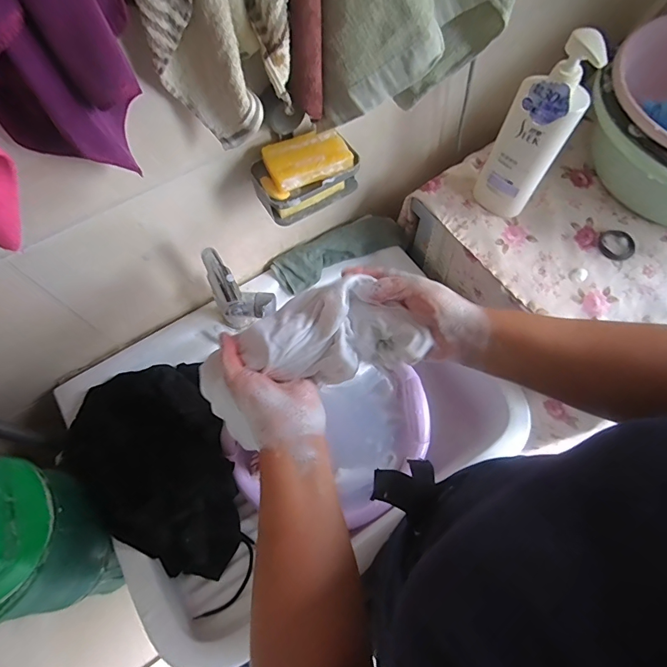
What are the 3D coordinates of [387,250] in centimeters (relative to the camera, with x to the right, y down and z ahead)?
(10.2, -15.7, 79.7)

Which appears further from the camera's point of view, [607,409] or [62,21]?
[607,409]

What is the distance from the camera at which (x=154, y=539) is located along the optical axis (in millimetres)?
597

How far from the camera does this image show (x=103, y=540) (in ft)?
1.937

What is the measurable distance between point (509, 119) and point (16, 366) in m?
0.811

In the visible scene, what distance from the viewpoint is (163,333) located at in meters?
0.740

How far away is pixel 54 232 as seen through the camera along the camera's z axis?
500 millimetres

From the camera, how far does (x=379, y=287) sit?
383mm

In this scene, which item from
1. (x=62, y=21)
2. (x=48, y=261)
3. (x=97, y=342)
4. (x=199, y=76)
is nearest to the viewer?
(x=62, y=21)

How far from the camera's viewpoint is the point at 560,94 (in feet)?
1.666

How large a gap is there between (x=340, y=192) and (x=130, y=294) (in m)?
0.360

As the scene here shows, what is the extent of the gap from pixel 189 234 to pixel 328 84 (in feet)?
0.982

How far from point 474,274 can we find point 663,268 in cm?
29.3

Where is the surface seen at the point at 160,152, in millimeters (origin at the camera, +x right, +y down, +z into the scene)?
(-203, -213, 492)

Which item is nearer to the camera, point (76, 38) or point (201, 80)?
point (76, 38)

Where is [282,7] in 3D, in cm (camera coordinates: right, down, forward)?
(-4.4, -27.8, 35.8)

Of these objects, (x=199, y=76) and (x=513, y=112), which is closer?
(x=199, y=76)

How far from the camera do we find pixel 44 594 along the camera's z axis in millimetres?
498

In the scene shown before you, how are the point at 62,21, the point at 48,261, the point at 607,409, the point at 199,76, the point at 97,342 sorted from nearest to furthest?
the point at 62,21, the point at 607,409, the point at 199,76, the point at 48,261, the point at 97,342

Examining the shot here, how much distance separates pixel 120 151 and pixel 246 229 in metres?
0.292

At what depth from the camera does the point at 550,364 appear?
35.4cm

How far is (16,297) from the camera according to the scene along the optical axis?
1.770 feet

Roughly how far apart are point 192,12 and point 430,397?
706 millimetres
